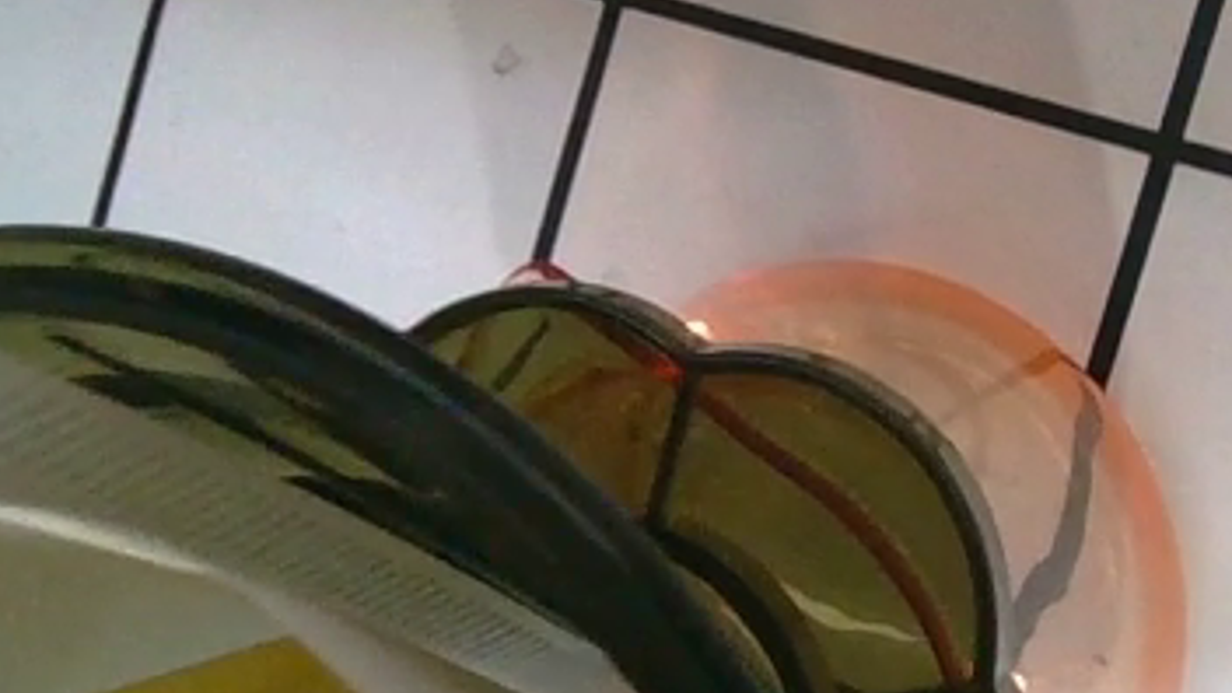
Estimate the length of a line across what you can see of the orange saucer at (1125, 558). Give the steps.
True span ≈ 8.9 cm
Edge pixels: (816, 259), (1182, 692)
Span in the image = √((1182 - 816)² + (692 - 259)²) = 567 px
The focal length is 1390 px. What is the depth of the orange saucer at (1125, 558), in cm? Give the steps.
Depth = focal length × true span / span in the image = 1390 × 8.9 / 567 = 21.8 cm
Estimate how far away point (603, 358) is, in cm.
14.0
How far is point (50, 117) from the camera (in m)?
0.285
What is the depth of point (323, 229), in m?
0.263
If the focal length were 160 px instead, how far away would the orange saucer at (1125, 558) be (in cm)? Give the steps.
Depth = focal length × true span / span in the image = 160 × 8.9 / 567 = 2.5 cm
